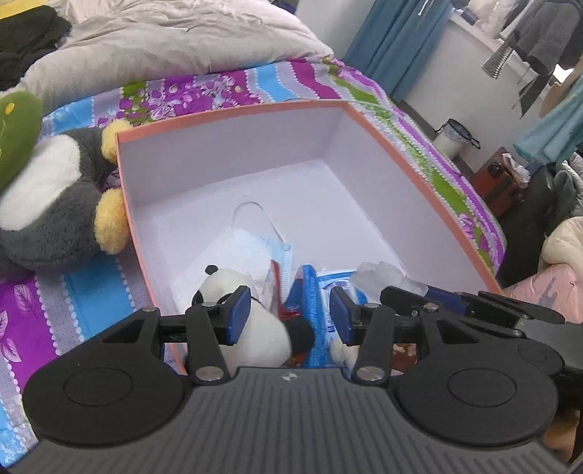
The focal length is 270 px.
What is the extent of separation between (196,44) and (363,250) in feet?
1.613

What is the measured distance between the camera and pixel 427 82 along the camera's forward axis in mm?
1739

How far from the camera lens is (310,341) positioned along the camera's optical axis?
20.2 centimetres

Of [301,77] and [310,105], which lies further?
[301,77]

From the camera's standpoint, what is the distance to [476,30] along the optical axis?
1.175 meters

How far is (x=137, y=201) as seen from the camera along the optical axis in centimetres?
29.2

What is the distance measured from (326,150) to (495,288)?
319mm

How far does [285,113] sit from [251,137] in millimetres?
52

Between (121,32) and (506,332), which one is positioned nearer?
(506,332)

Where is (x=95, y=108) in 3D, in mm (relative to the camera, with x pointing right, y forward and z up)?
(-332, 341, 205)

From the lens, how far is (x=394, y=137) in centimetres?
55.7

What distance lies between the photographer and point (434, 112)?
1.834m

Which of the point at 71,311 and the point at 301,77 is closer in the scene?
the point at 71,311

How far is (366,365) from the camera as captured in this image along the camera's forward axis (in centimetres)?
6.4

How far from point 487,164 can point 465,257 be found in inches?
59.22

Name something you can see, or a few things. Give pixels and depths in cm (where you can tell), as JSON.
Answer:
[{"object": "orange box", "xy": [237, 146], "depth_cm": 32.2}, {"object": "blue packet", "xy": [310, 291], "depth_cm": 24.0}, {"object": "small panda plush", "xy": [262, 338]}, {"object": "green plush", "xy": [14, 124]}, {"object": "face mask", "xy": [262, 248], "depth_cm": 32.1}]

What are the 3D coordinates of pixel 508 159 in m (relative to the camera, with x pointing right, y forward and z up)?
(1.224, 1.133, 0.390)

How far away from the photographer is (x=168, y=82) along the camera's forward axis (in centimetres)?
42.0
